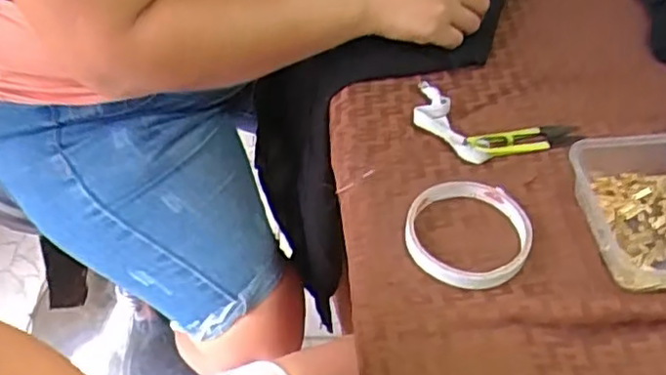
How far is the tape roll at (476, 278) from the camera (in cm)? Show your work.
Opposite edges: (404, 235), (533, 235)
Actual size ≈ 8.9 cm
Size in the image = 533 - 404 = 129 px
Focal length ≈ 670 px
Distance from the camera = focal length × actual size / size in the image = 670 × 8.9 / 129 = 46.2 cm
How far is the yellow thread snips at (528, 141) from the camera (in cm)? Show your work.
Opposite edges: (467, 145), (577, 130)
Actual size ≈ 8.7 cm
Size in the image = √((577 - 467)² + (145 - 130)²) = 111 px
Distance from the camera = focal length × actual size / size in the image = 670 × 8.7 / 111 = 52.5 cm
